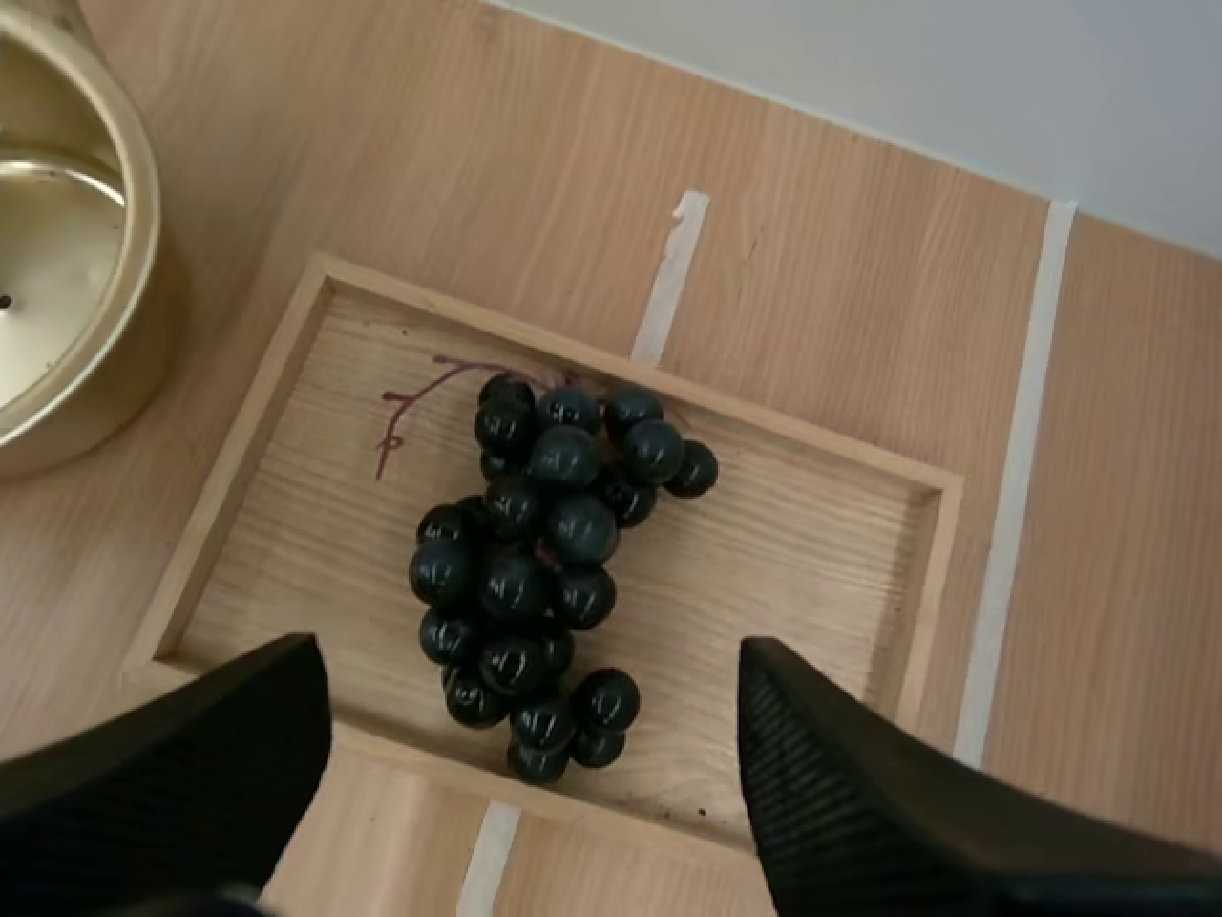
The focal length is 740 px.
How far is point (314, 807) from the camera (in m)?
0.25
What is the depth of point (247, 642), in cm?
25.7
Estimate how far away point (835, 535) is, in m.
0.29
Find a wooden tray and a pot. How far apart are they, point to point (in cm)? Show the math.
Wooden tray: pixel (816, 549), depth: about 28.6 cm
Pot: pixel (83, 291), depth: about 28.2 cm
Offset across the image: about 30.0 cm
Depth offset = 28.6 - 28.2 = 0.4 cm
Total distance = sqrt(offset across the image^2 + depth offset^2) = sqrt(30.0^2 + 0.4^2) = 30.0 cm
